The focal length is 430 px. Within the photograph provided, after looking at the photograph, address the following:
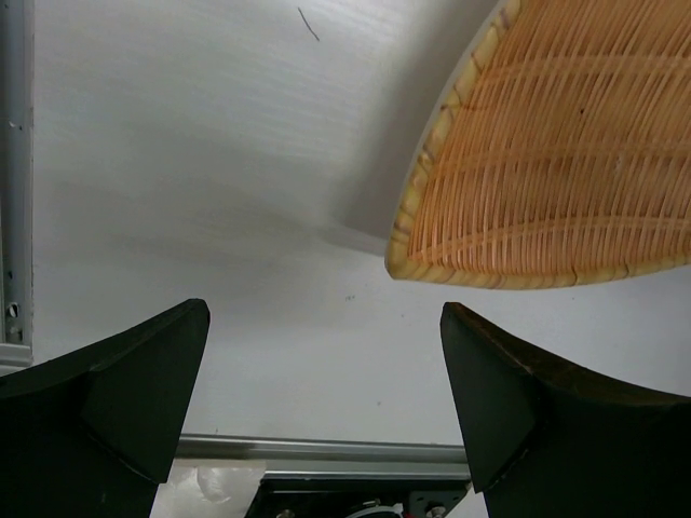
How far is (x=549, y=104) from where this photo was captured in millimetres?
183

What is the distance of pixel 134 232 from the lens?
0.193 meters

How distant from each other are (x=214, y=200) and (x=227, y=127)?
0.034 metres

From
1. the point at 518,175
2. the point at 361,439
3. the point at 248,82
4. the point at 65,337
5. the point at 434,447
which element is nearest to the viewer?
the point at 248,82

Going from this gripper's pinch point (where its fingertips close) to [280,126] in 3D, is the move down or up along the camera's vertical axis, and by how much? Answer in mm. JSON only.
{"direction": "up", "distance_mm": 74}

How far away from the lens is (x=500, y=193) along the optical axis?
0.653 ft

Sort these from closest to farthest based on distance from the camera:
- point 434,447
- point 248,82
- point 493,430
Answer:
point 493,430 < point 248,82 < point 434,447

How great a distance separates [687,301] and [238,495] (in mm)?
368

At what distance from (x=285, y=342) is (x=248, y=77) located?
14.7 cm

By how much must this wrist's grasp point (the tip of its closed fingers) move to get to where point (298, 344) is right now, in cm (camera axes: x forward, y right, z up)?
(10.4, -1.8, -3.2)

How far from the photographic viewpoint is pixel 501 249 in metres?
0.211

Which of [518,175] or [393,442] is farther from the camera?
[393,442]

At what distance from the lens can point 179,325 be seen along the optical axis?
0.125m

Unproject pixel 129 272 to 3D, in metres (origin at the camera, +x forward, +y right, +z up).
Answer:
(0.204, -0.101, -0.005)

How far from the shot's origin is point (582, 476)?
0.066m

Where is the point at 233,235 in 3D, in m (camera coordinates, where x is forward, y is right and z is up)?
(0.203, -0.050, 0.013)

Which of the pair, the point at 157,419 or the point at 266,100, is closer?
the point at 157,419

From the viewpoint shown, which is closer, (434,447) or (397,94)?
(397,94)

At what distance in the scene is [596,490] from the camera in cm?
6.5

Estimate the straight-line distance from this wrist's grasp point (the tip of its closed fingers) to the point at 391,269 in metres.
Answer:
0.041

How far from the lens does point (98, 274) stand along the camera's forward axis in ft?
0.661

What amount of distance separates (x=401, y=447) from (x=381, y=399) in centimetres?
7.5

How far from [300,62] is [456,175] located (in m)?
0.079

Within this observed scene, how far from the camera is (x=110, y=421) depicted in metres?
0.087

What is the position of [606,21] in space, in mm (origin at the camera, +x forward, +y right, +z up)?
(168, 108, 97)

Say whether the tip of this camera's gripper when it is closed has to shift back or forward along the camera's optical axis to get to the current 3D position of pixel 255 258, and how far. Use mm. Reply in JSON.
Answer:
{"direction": "forward", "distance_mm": 63}
